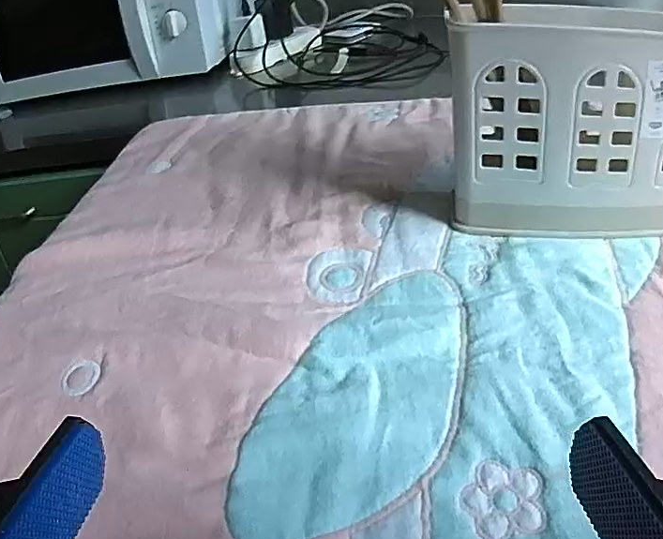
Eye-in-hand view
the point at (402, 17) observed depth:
99.2 cm.
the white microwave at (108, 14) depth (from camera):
74.6 cm.
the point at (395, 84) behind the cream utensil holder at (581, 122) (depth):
37.3 cm.
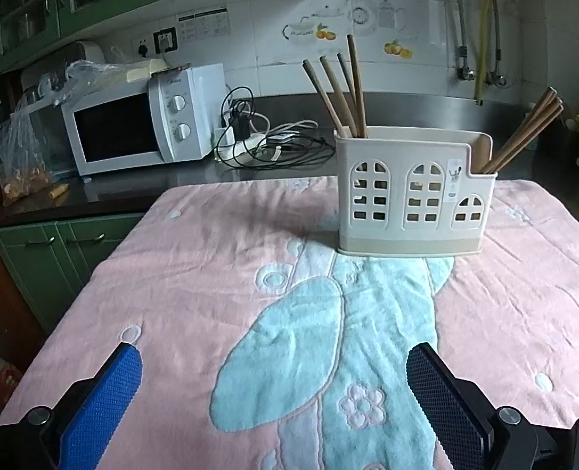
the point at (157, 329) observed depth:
30.3 cm.
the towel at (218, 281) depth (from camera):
36.6 cm.
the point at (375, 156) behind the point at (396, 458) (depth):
14.7 cm.
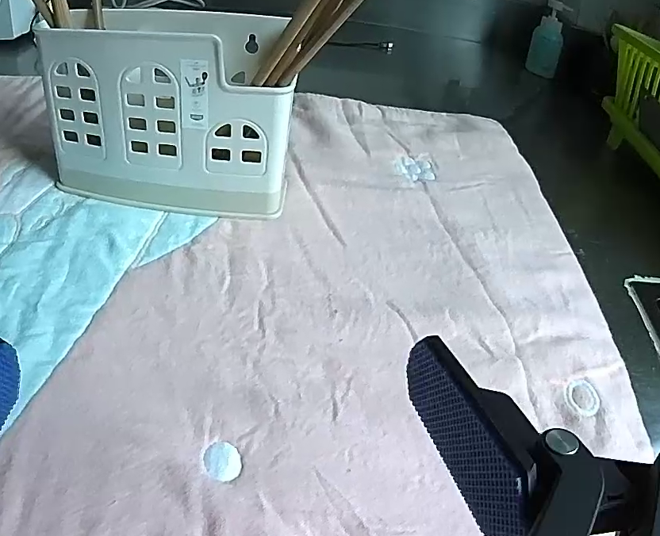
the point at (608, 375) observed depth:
30.7 cm.
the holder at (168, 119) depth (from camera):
31.4 cm.
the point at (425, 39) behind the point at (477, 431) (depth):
86.2 cm.
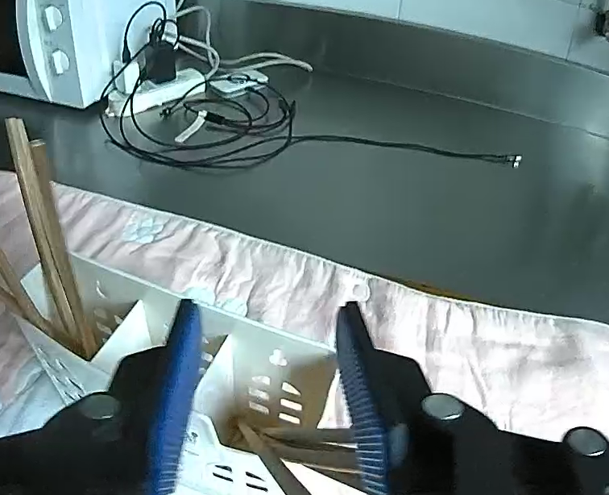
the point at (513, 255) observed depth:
56.0 cm.
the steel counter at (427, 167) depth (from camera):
68.9 cm.
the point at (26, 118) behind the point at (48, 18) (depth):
10.5 cm.
